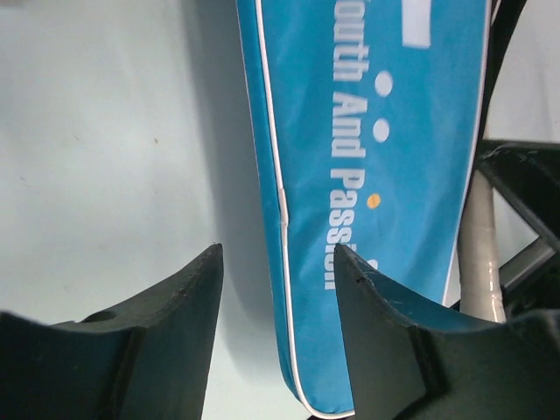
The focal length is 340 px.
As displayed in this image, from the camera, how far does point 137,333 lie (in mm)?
61

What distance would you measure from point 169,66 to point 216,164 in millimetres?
64

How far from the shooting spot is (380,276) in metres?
0.104

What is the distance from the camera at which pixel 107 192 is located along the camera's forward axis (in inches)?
7.55

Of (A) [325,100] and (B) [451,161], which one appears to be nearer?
(A) [325,100]

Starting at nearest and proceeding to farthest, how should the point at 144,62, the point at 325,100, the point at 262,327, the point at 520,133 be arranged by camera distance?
the point at 325,100 < the point at 144,62 < the point at 262,327 < the point at 520,133

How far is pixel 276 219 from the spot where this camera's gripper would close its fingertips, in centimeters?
3.3

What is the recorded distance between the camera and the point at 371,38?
0.177 metres

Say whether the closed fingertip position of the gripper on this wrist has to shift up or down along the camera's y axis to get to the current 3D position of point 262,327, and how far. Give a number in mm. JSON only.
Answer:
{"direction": "down", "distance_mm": 68}

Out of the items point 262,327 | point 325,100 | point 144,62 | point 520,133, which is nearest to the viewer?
point 325,100

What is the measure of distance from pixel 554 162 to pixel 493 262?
71 millimetres

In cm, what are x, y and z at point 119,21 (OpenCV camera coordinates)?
(-9.0, -10.4, 18.9)

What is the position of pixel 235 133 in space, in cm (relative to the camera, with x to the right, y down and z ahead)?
(-3.0, -4.9, 22.2)

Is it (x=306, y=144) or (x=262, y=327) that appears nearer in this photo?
(x=306, y=144)

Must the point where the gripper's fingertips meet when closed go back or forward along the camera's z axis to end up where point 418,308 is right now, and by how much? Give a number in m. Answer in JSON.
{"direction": "back", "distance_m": 0.071}

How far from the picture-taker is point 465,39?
0.202 meters

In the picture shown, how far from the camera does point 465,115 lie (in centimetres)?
20.8

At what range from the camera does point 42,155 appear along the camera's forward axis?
177 millimetres

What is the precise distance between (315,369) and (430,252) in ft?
0.325

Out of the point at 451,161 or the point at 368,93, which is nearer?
the point at 368,93

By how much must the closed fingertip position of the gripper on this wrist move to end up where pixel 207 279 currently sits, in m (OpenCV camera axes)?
(-0.023, 0.007, -0.033)

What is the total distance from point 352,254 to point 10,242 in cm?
17.3

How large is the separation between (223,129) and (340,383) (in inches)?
6.87

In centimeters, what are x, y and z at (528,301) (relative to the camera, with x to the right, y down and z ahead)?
(27.8, 10.6, 37.3)

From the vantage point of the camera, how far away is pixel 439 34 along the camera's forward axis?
0.640 feet

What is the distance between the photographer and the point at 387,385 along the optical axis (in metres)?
0.076

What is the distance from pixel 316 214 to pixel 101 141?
0.415 feet
